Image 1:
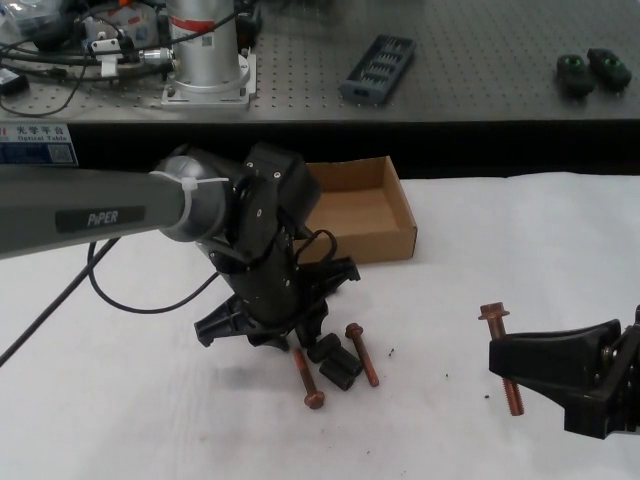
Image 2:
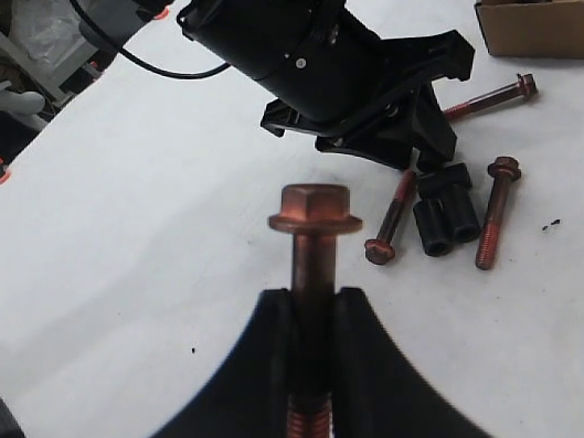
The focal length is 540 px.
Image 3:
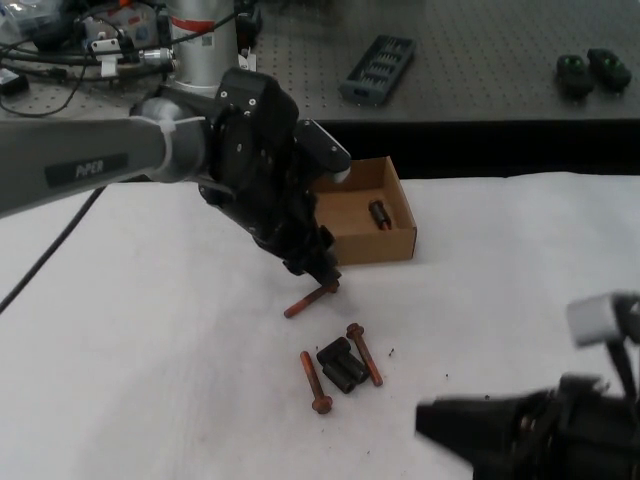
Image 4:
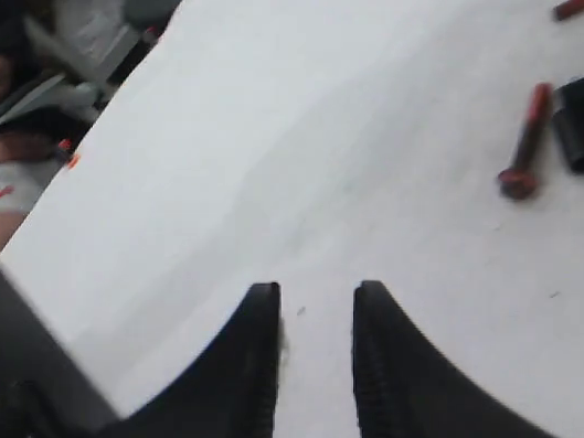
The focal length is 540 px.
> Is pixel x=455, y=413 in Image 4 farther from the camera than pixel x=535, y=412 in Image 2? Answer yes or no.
No.
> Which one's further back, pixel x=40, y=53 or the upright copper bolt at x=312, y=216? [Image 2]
Pixel x=40, y=53.
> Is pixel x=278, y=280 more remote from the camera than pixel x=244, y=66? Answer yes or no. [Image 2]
Yes.
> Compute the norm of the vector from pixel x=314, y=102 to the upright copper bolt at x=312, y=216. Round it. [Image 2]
20 centimetres.
